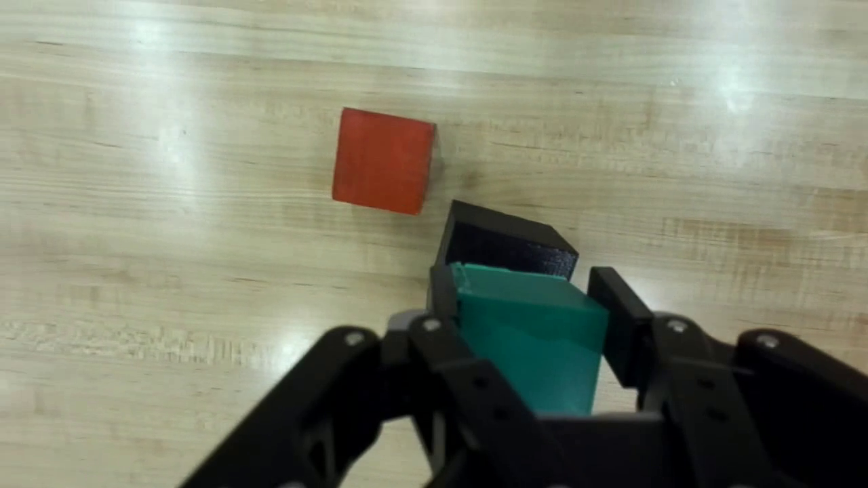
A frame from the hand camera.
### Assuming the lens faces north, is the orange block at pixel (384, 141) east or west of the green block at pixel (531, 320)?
west

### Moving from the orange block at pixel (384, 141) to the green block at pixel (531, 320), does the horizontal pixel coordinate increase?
yes

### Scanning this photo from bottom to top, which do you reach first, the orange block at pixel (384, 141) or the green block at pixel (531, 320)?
the green block

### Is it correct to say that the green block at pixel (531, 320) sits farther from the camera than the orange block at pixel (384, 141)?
no

